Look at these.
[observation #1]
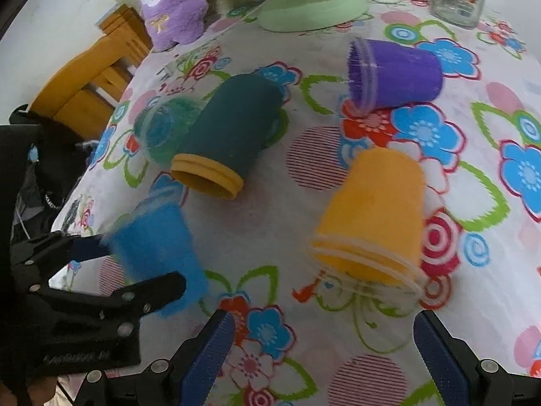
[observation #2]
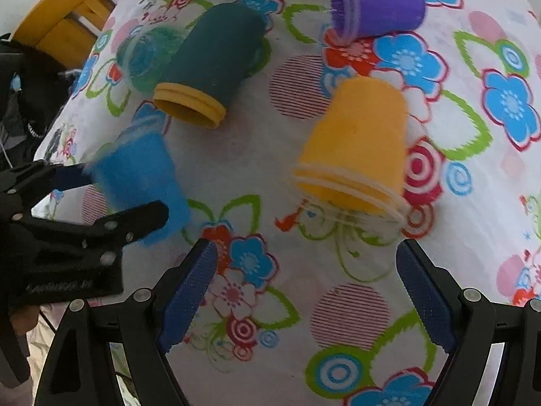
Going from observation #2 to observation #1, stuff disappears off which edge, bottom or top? bottom
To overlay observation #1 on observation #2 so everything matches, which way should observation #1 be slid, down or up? up
